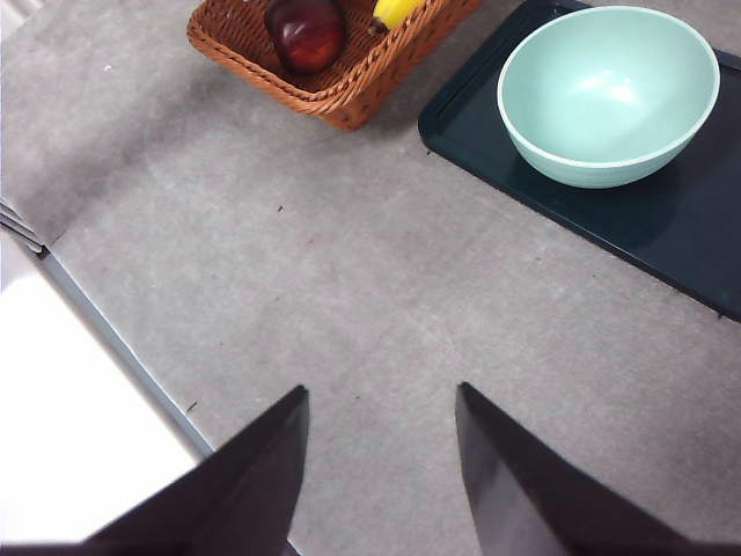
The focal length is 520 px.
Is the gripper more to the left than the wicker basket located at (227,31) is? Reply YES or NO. NO.
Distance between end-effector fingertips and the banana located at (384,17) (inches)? 13.9 in.
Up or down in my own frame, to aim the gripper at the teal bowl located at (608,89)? Up.
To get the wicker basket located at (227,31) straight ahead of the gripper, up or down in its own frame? Up.
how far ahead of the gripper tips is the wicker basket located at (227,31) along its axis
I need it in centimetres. 38.9 cm.
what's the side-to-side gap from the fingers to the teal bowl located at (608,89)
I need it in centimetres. Right 15.5 cm.
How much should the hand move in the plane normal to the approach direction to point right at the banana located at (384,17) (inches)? Right 0.1 in, then up 4.4 in.
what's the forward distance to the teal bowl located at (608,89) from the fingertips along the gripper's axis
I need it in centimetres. 27.4 cm.
